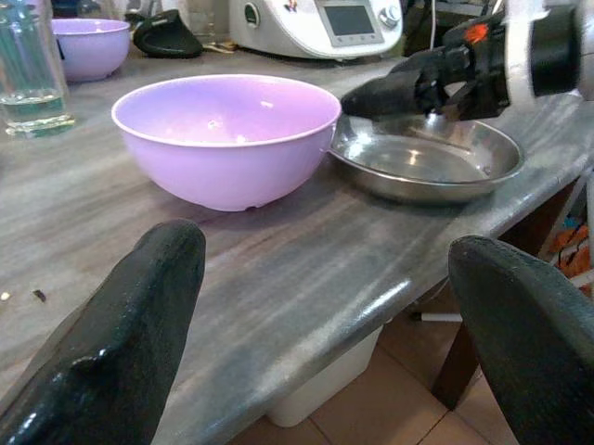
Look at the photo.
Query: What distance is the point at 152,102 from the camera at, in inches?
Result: 10.0 in.
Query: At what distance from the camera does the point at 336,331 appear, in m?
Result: 0.174 m.
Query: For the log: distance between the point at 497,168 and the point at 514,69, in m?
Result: 0.095 m.
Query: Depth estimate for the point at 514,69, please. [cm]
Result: 21.2 cm.
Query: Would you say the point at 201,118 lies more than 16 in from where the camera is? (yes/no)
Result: No.
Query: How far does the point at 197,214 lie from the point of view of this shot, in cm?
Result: 24.5 cm.
